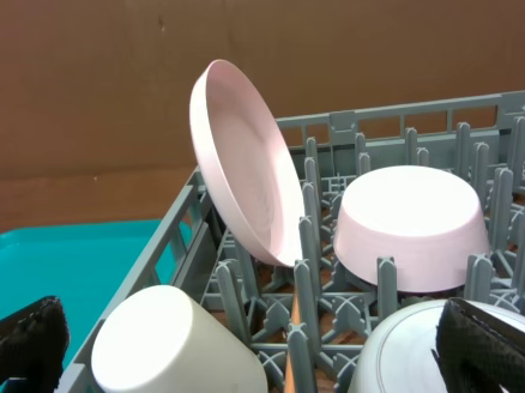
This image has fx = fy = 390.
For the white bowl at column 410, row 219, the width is 10.2 centimeters.
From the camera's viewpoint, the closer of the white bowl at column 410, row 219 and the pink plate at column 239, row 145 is the white bowl.
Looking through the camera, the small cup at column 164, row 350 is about 17.5 centimeters away.
